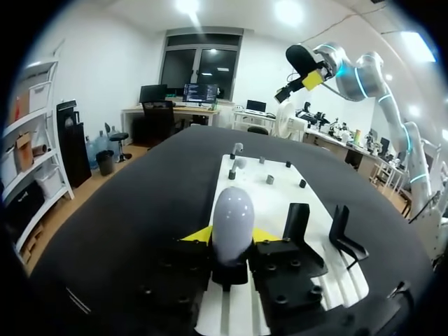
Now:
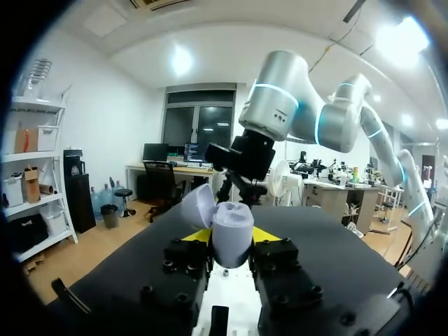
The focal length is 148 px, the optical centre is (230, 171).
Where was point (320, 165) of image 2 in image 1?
[323, 119]
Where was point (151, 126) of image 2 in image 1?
[149, 69]
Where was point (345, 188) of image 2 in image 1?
[346, 146]
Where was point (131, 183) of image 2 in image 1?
[127, 126]
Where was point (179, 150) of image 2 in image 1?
[178, 92]
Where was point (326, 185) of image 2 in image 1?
[328, 138]
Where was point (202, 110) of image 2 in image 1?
[204, 52]
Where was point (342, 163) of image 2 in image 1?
[344, 124]
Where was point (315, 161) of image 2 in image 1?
[319, 113]
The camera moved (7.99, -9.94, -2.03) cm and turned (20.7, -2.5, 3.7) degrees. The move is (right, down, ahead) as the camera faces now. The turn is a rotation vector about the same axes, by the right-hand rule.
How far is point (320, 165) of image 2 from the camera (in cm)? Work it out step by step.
Match in image 1: (323, 119)
Lens distortion: too large to triangulate
Depth ≈ 166.3 cm
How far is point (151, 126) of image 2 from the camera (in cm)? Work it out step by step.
Match in image 1: (149, 69)
Lens distortion: too large to triangulate
Depth ≈ 286.9 cm
